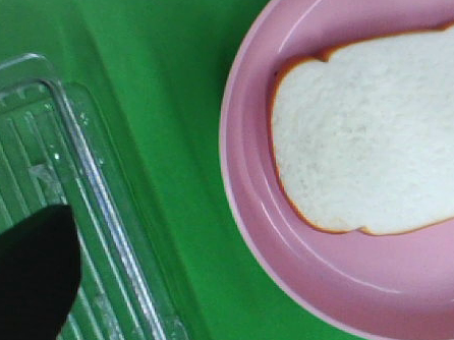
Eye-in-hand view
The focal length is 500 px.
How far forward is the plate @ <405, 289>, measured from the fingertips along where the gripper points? About 0.123 m.
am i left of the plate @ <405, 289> Yes.
